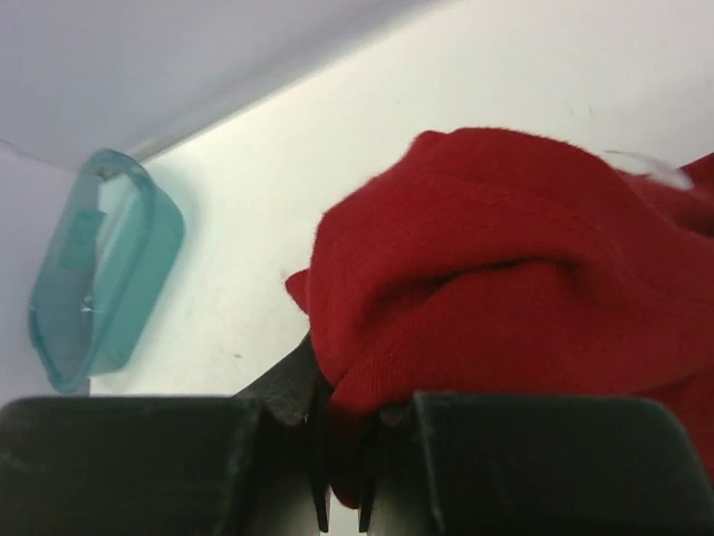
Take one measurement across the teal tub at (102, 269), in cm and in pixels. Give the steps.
Actual size ≈ 37.7 cm
Edges: (54, 388), (146, 170)
Size in the image = √((146 − 54)² + (388 − 170)²) = 237 px
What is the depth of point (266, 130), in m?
0.61
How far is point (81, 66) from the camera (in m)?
0.58
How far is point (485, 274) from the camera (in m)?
0.10
